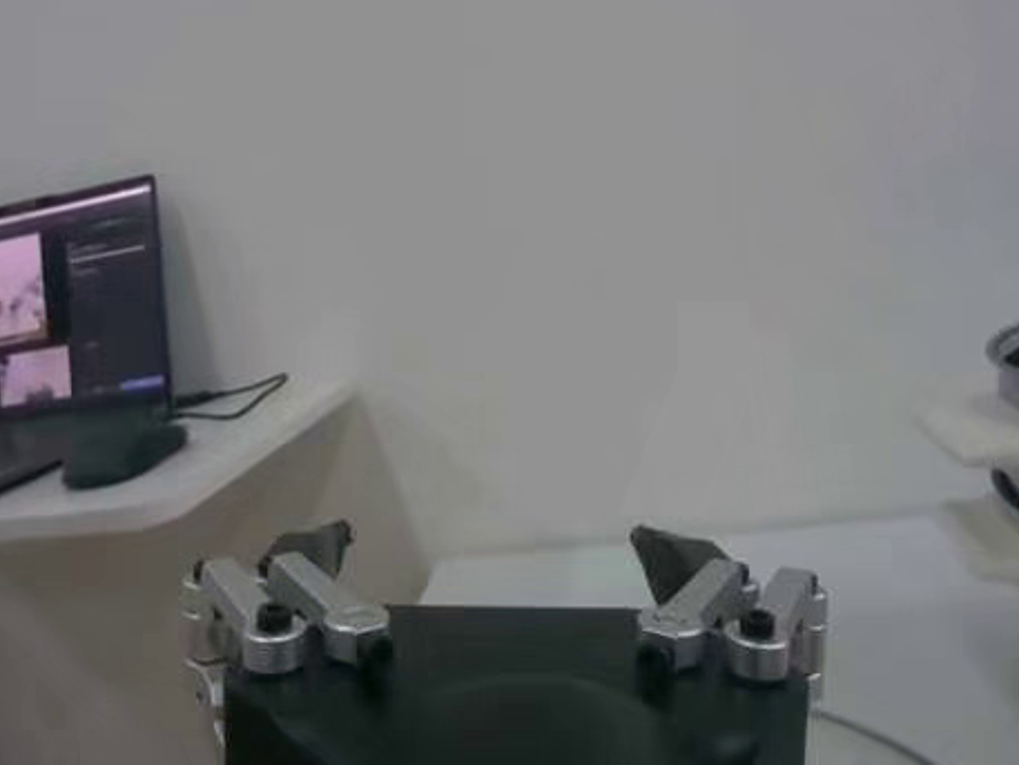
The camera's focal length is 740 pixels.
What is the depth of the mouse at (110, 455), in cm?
54.3
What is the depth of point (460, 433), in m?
0.785
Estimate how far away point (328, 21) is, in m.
0.752
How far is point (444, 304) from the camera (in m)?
0.768
